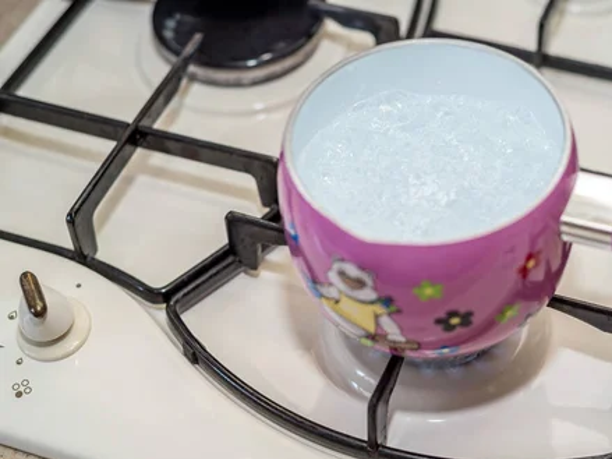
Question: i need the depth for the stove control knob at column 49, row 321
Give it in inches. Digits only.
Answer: 27.5

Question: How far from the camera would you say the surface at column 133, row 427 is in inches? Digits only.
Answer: 27.1

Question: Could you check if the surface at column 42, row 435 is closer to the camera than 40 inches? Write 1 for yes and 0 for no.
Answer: 1

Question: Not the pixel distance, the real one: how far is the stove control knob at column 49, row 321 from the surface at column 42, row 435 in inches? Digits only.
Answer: 2.1

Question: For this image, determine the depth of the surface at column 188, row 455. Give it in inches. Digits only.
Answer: 26.8

